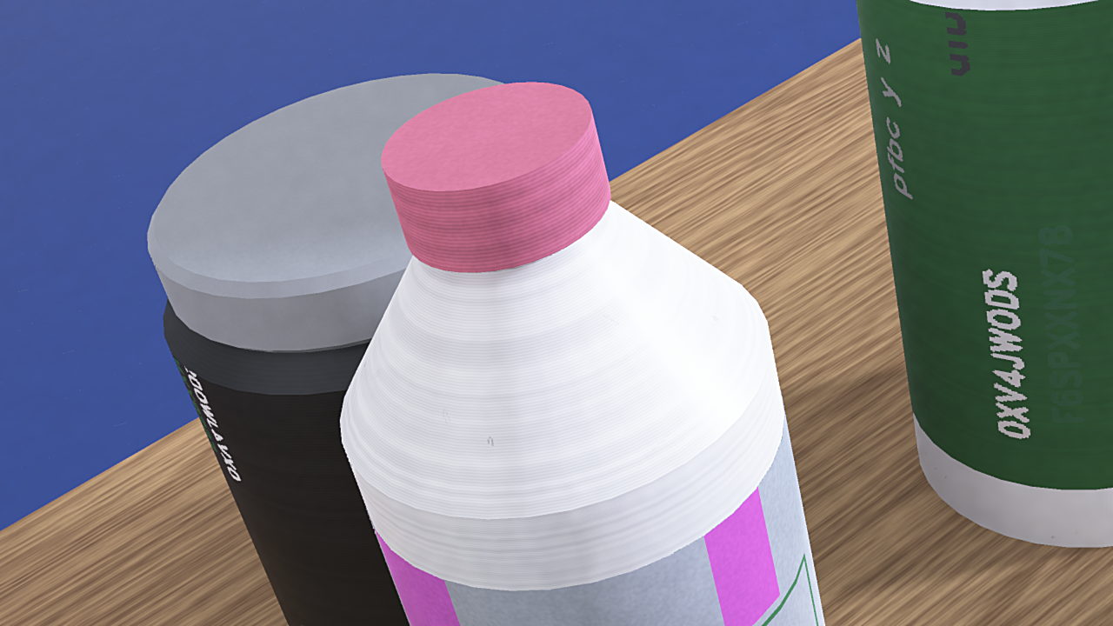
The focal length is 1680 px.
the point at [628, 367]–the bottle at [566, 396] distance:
0.9 cm
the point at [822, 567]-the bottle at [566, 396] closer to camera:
the bottle at [566, 396]
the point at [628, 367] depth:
22.9 cm
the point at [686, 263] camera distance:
24.6 cm
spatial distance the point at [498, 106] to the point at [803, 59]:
257.3 cm
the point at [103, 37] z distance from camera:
356.8 cm
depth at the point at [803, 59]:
274.8 cm
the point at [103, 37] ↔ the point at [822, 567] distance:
344.2 cm
